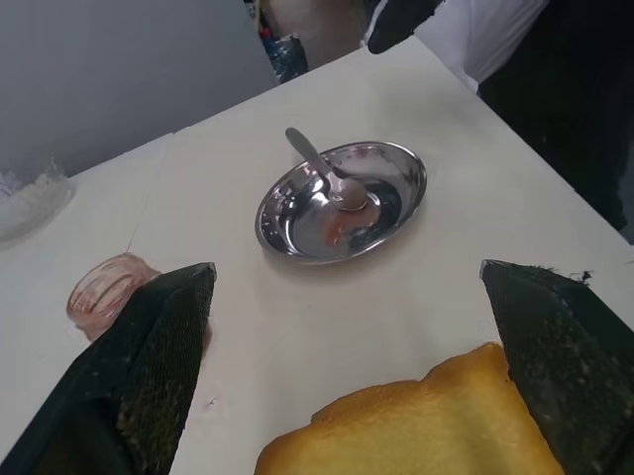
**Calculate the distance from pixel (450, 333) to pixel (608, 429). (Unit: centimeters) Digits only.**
15.9

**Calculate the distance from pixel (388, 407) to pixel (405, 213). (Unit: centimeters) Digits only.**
13.4

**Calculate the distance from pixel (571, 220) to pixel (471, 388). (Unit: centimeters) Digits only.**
13.5

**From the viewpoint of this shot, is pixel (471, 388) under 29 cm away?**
Yep.

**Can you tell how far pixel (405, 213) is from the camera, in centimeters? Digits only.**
26.8

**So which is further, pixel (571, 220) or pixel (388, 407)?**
pixel (571, 220)

